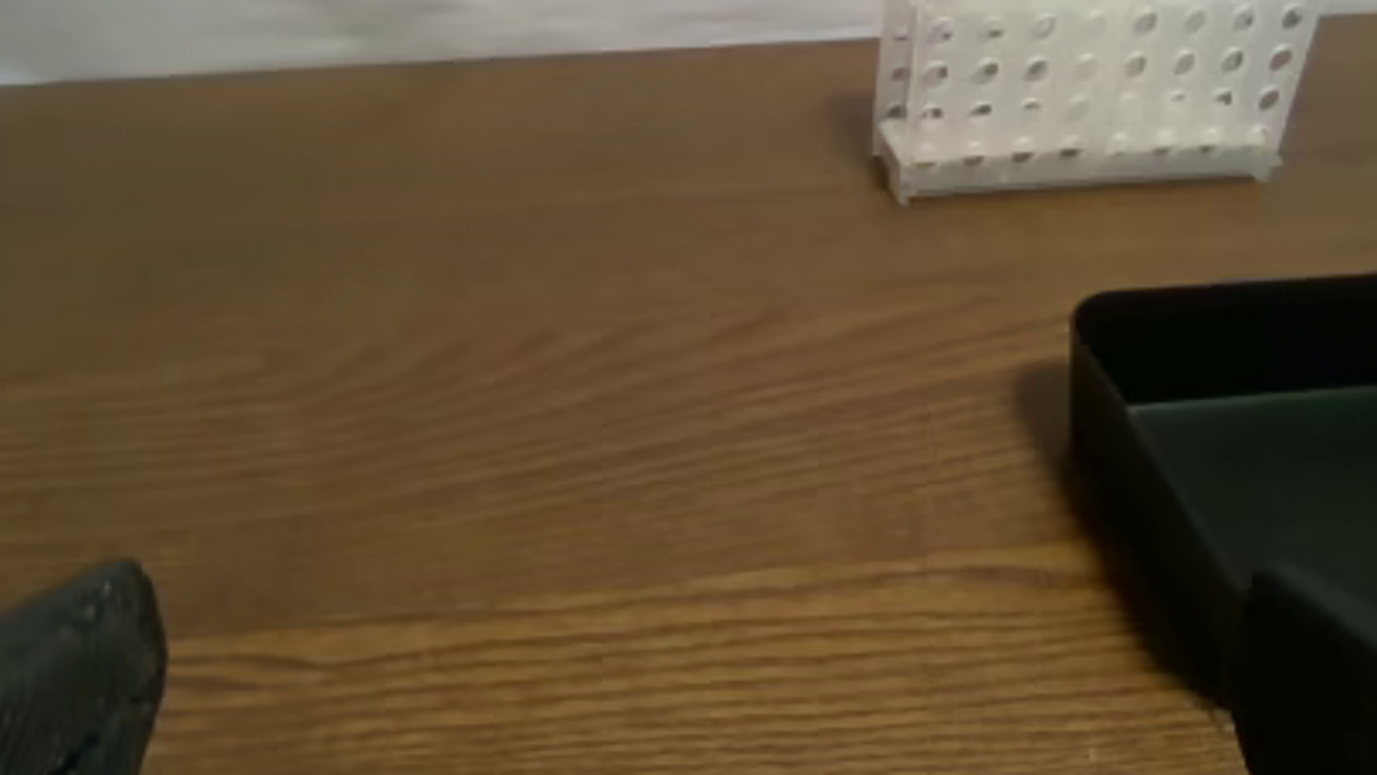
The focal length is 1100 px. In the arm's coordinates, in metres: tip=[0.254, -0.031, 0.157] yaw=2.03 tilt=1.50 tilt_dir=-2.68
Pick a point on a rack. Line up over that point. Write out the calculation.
Rack: pixel (1094, 89)
Spot straight below the gripper: below the image
Error right in the image ≈ 0.148 m
Error up in the image ≈ 0.372 m
Image right, in the arm's axes = (cos(yaw), sin(yaw)) = (cos(2.03), sin(2.03)) = (-0.443, 0.896)
Image up, in the arm's axes = (-sin(yaw), cos(yaw)) = (-0.896, -0.443)
Move = error right * image right + error up * image up = 0.148 * (-0.443, 0.896) + 0.372 * (-0.896, -0.443) = (-0.399, -0.032) m
Target = tip + move = (0.254, -0.031) + (-0.399, -0.032) = (-0.145, -0.063) m
Length of the move = sqrt((-0.399)^2 + (-0.032)^2) = 0.400 m
Lined up to begin with (within 0.02 m)? 0.400 >= 0.02, so no
